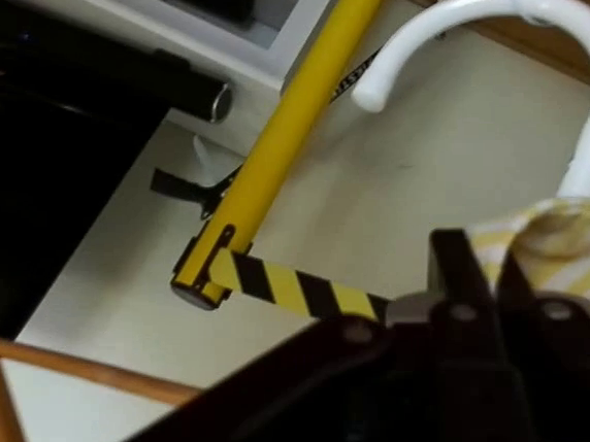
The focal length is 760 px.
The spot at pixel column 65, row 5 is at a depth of 1.40 m.
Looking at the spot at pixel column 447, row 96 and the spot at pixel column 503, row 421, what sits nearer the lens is the spot at pixel column 503, row 421.
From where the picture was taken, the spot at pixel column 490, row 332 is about 0.12 m away.
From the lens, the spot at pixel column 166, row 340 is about 1.52 m away.
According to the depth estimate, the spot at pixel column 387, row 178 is 1.67 m from the camera.
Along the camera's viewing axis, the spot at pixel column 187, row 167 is 1.54 m out.
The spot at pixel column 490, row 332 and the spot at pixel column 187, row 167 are 1.45 m apart.
